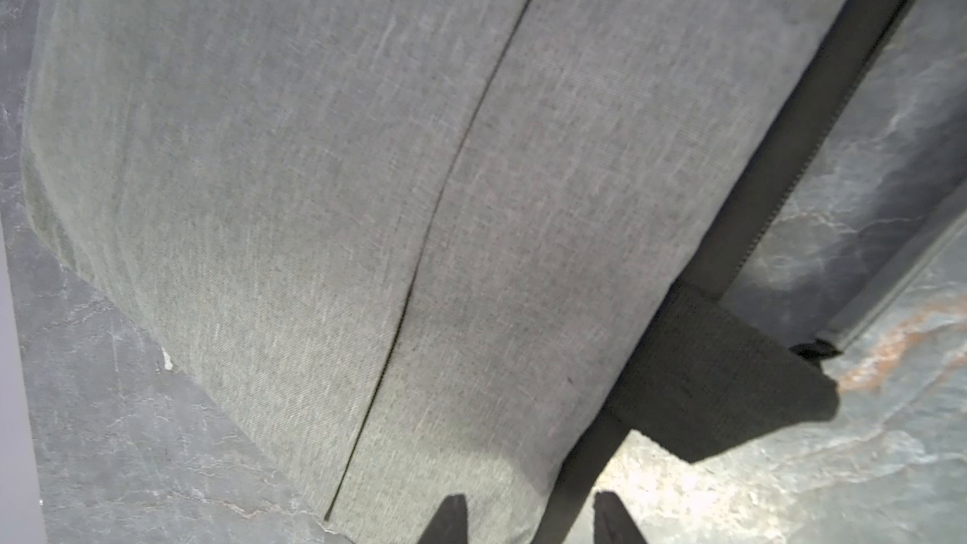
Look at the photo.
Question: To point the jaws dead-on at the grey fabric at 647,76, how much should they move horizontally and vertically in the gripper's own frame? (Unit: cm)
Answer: Right: 2.8 centimeters, up: 9.3 centimeters.

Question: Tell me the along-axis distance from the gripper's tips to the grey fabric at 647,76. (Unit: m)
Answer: 0.035 meters.

